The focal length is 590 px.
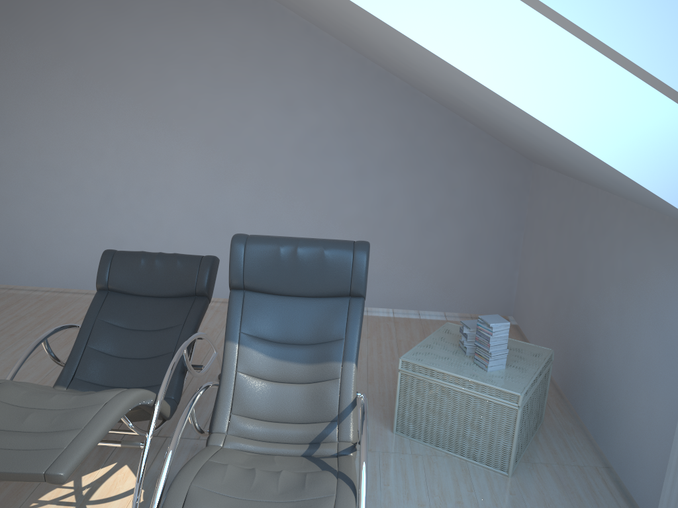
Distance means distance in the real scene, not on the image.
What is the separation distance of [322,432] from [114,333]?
58.6 inches

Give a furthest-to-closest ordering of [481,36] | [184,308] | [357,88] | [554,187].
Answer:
[357,88]
[554,187]
[184,308]
[481,36]

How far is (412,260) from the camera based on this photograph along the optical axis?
550 centimetres

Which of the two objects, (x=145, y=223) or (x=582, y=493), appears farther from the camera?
(x=145, y=223)

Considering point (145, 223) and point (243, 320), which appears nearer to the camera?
point (243, 320)

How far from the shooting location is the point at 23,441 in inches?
86.7

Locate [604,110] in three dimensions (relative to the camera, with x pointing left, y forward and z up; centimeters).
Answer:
(-105, 232, 57)

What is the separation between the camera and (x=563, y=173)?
4.35 meters

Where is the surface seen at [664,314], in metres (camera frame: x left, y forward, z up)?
(-1.59, 2.88, -0.30)

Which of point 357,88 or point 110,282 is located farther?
point 357,88

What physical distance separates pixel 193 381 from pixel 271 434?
4.92 feet

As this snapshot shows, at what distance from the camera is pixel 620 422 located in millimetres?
3264

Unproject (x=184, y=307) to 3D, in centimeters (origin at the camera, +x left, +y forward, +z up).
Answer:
(96, 363, -33)

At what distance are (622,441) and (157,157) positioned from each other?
4.31 meters

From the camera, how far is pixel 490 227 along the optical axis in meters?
5.39

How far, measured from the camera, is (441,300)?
18.4 ft

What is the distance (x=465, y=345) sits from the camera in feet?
11.7

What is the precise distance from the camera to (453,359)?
11.5ft

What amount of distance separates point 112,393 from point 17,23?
4.07 metres

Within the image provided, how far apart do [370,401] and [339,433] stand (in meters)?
1.23

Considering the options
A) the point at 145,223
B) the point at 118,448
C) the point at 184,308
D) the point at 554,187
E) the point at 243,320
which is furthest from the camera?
the point at 145,223

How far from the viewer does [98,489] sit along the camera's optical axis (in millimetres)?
2986

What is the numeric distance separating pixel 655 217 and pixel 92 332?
3.18 metres
